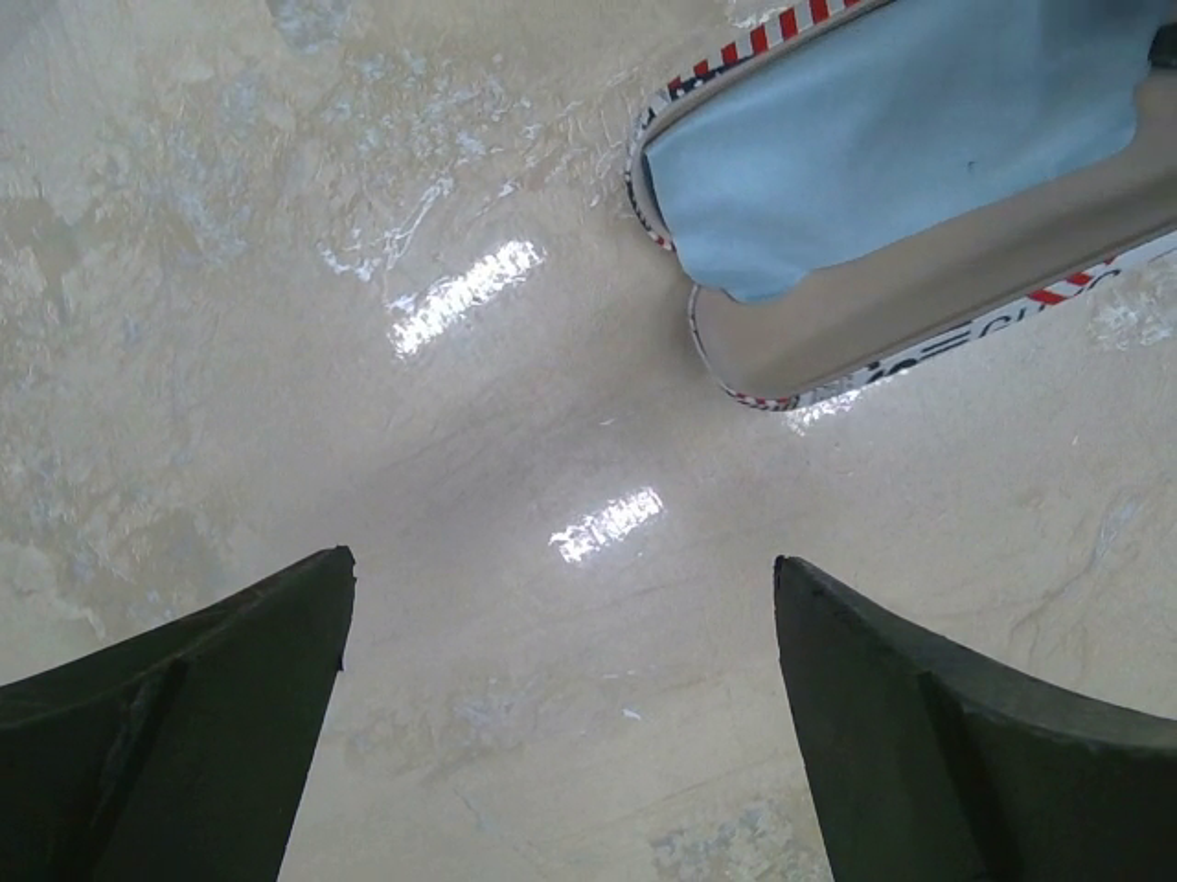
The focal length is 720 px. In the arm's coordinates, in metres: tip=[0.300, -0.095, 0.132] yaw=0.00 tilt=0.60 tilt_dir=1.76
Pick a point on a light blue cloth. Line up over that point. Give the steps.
Light blue cloth: at (933, 109)
Going straight down, the gripper lands at: (616, 431)
Offset right in the picture ≈ 0.093 m
Offset up in the picture ≈ 0.104 m
Picture right, in the arm's axes = (cos(yaw), sin(yaw)) = (cos(0.00), sin(0.00)) = (1.000, 0.000)
Picture up, in the arm's axes = (-sin(yaw), cos(yaw)) = (0.000, 1.000)
Move = offset right × picture right + offset up × picture up = 0.093 × (1.000, 0.000) + 0.104 × (0.000, 1.000) = (0.093, 0.104) m
New position = tip + move = (0.300, -0.095) + (0.093, 0.104) = (0.393, 0.009) m
Distance to move = √(0.093² + 0.104²) = 0.140 m
Lined up before the move (within 0.02 m)? 0.140 ≥ 0.02, so no
